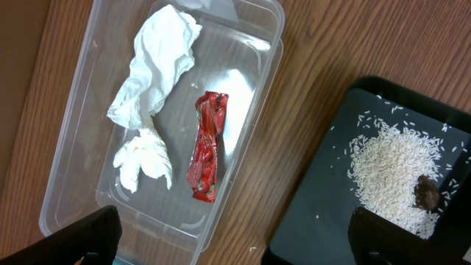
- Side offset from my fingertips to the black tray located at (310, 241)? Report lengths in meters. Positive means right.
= 0.103
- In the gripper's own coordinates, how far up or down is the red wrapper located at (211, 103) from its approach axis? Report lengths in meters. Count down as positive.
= 0.023
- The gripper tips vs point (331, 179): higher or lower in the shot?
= lower
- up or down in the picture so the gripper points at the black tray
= down
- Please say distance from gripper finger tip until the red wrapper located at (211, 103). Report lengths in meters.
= 0.225
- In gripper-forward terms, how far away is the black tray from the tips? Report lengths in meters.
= 0.159
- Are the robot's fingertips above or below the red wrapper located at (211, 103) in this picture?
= below
